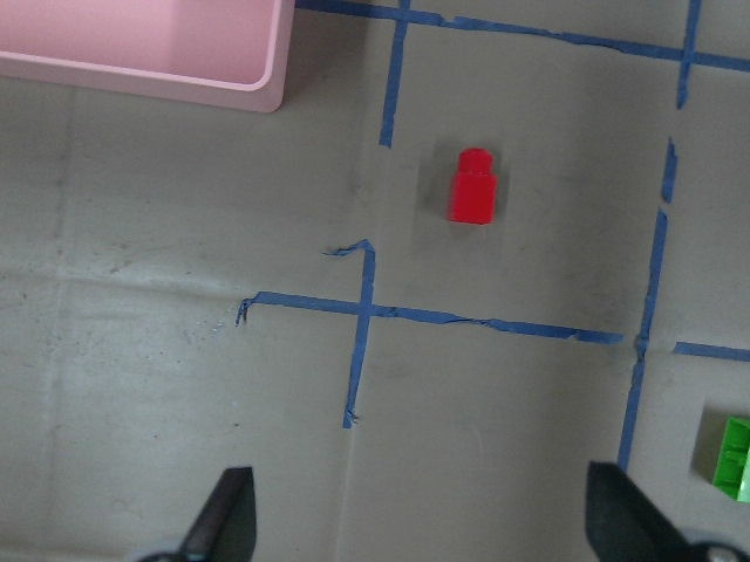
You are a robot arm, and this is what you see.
- claw alignment to the red block: Right: 6.2 centimetres; up: 10.3 centimetres.
- fingertip plane to the red block: 27.1 centimetres.
